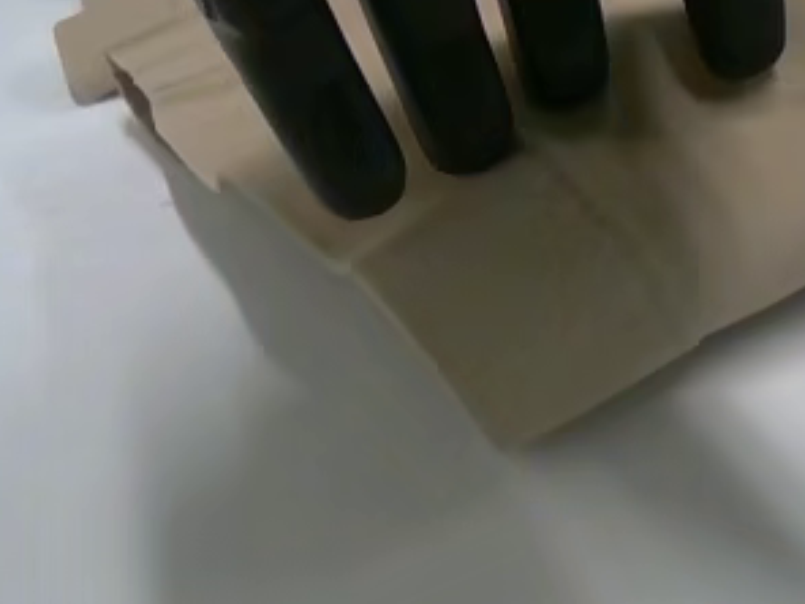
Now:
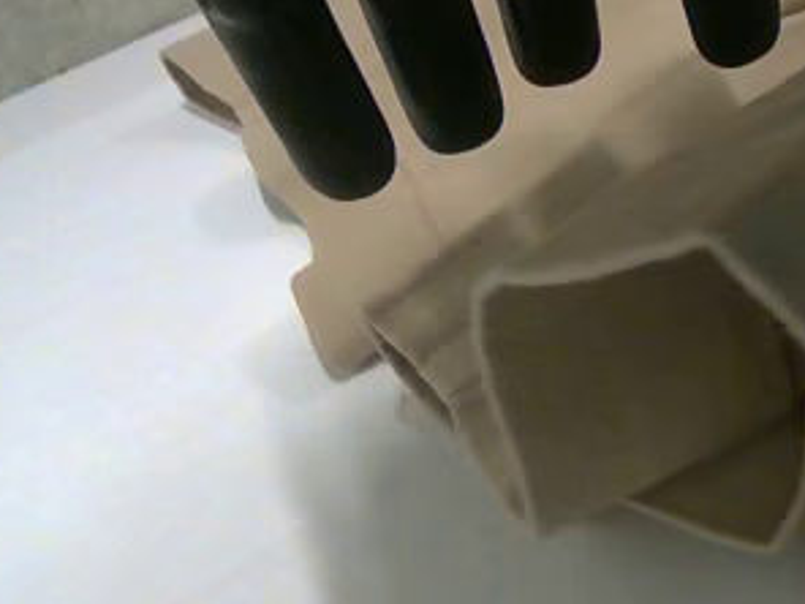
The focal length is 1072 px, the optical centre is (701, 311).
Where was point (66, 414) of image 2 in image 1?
out of view
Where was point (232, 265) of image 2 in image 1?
[12, 26]
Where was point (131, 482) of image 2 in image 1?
out of view
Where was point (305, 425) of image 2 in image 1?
[57, 164]
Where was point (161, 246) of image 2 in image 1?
out of view
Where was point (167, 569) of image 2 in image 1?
out of view
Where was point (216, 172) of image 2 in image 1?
out of view
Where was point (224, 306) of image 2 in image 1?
out of view
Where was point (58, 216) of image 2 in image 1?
out of view
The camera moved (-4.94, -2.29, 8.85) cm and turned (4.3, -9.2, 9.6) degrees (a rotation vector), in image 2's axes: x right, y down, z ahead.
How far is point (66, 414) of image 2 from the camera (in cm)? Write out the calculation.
Same point in image 1: out of view, so can't triangulate
Depth: about 34.1 cm
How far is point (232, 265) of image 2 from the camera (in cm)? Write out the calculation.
Same point in image 1: (12, 26)
Lens distortion: too large to triangulate
Depth: about 39.2 cm
